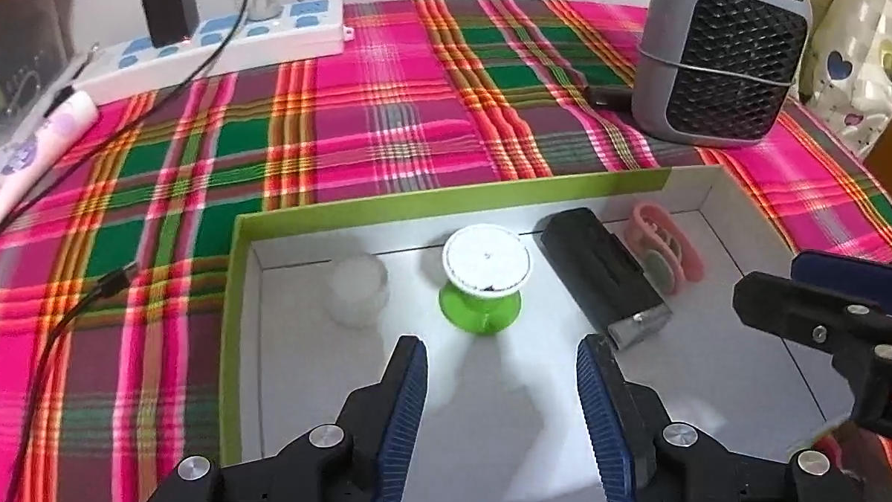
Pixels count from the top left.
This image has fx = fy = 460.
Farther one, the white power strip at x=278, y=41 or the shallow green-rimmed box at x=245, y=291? The white power strip
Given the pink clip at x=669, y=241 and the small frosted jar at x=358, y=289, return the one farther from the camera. The pink clip
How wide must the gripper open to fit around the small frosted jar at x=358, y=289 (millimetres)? 24 mm
